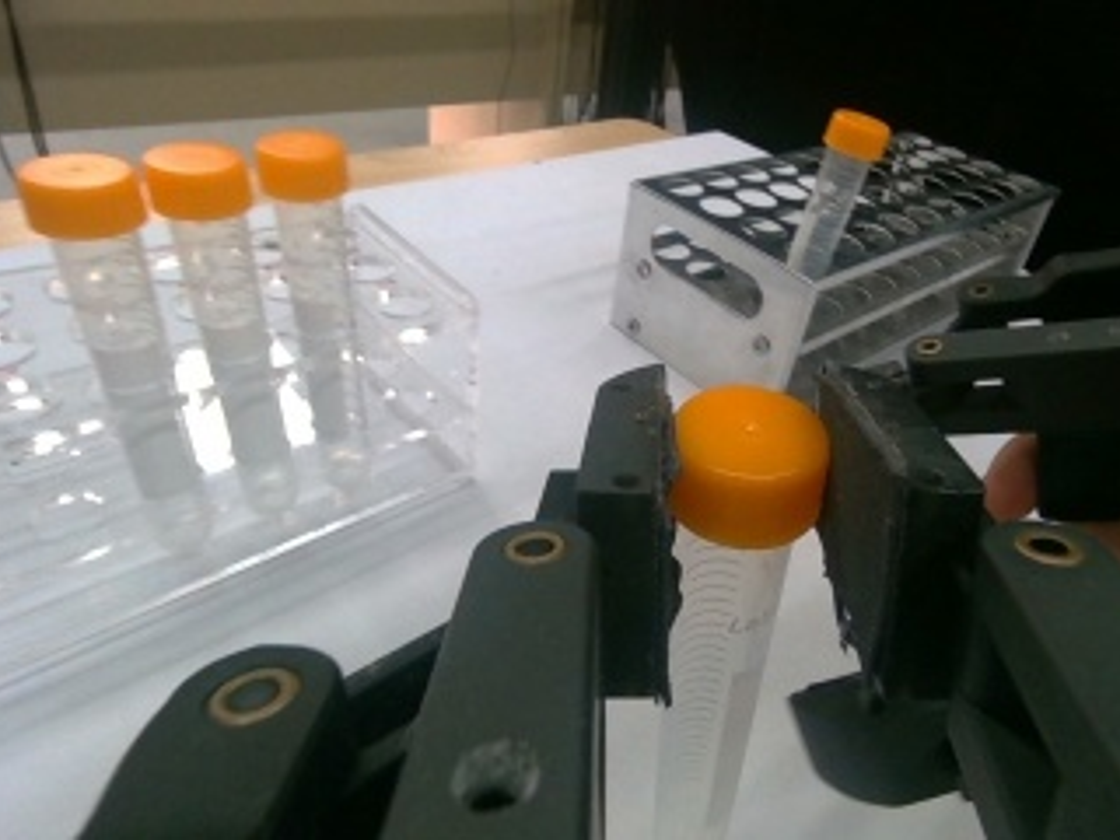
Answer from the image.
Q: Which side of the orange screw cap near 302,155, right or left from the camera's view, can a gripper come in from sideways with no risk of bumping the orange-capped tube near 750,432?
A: Left
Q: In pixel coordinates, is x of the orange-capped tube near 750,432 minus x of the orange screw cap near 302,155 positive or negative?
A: Positive
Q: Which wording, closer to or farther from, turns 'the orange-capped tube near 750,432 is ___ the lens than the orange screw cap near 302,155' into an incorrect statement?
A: Farther from
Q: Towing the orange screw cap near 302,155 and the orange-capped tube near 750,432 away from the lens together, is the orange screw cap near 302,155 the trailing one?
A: No
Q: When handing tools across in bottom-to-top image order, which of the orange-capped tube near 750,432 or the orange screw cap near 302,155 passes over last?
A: The orange screw cap
